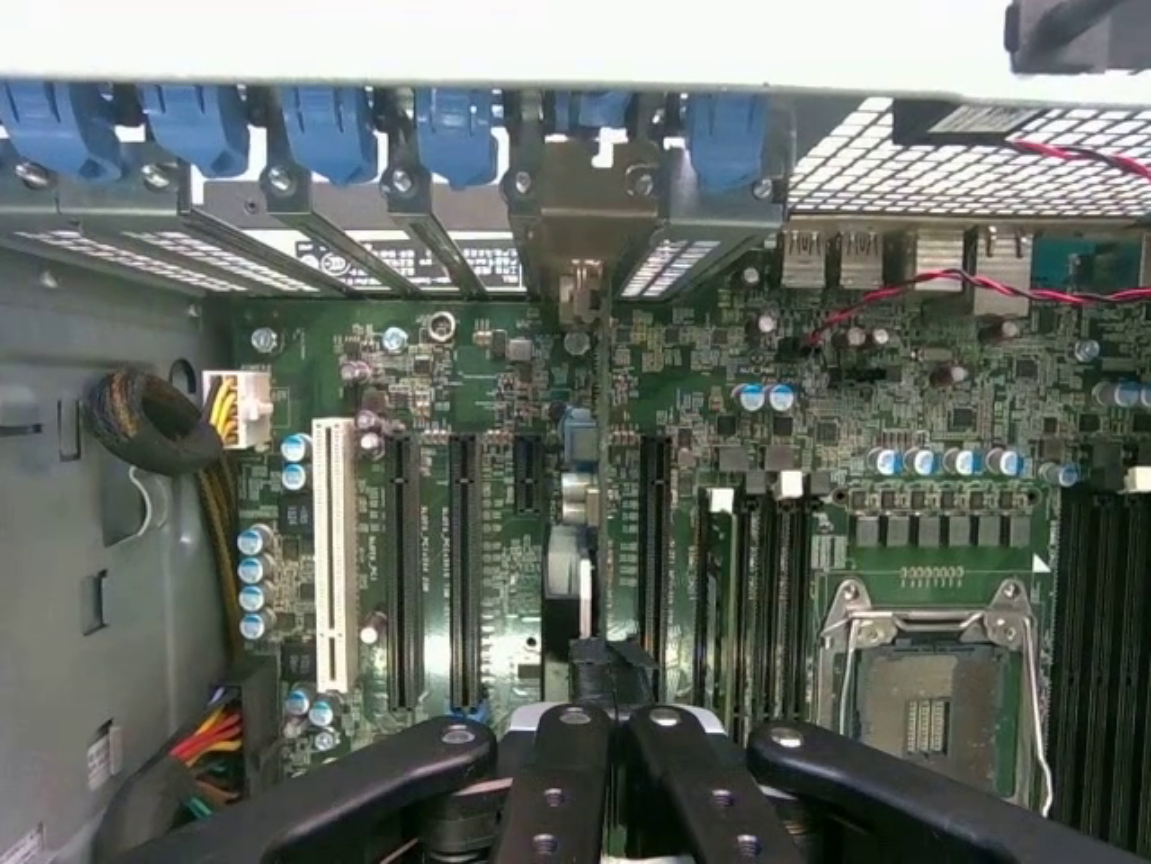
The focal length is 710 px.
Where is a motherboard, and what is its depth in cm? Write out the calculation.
Position in the image: (810, 513)
Edges: (241, 501), (1058, 542)
Size in pixels = sqrt((1058 - 241)^2 + (542 - 501)^2) = 818 px
Physical size ≈ 27.4 cm
Distance from the camera = focal length * physical size / size in pixels = 710 * 27.4 / 818 = 23.8 cm
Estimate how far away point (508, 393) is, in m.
0.23
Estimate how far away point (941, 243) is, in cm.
20.3
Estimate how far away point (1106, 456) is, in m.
0.23
